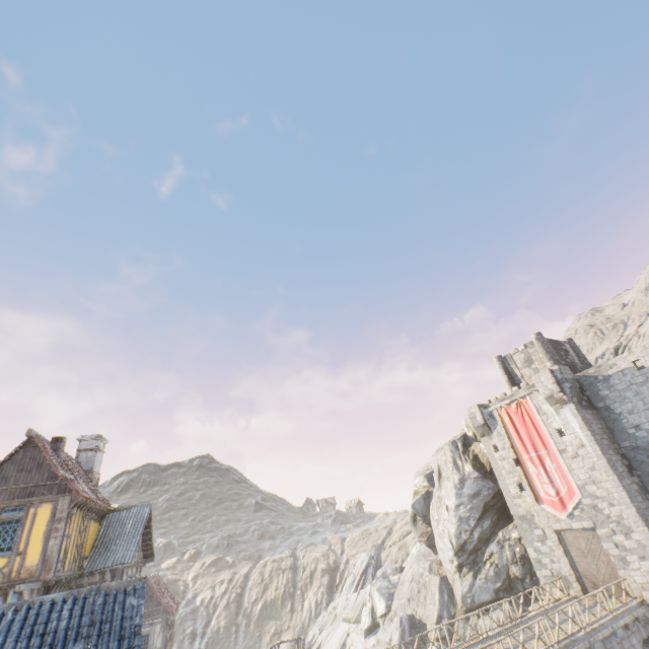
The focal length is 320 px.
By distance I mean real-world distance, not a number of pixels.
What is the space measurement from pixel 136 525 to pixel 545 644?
22358 mm

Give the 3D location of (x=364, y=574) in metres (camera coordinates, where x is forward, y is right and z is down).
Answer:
(45.91, 5.67, 35.36)

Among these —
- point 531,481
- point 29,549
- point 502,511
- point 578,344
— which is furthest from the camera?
point 578,344

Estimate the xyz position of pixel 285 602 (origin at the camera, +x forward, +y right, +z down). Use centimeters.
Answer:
(5366, -646, 4603)

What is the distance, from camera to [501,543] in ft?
95.5

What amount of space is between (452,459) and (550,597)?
12.6 metres

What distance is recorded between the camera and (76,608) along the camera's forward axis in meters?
6.73

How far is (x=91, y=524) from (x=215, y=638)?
46290mm

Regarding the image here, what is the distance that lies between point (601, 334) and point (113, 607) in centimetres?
9290

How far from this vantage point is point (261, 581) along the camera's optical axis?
2350 inches

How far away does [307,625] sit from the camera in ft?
158

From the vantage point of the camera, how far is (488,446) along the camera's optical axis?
30.4 m

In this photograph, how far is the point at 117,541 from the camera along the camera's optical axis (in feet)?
59.6

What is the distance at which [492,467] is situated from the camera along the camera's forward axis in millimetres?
31688

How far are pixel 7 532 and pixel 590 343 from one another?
93884 mm

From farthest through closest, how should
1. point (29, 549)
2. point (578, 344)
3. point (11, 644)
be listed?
point (578, 344), point (29, 549), point (11, 644)

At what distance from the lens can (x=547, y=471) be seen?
2561 cm

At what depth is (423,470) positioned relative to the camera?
44000 millimetres

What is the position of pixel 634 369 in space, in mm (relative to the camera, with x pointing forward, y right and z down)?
(24078, 22987, 3348)

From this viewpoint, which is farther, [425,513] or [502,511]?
[425,513]

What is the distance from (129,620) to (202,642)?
192ft

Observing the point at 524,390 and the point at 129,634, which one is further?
the point at 524,390

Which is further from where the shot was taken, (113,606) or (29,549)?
(29,549)
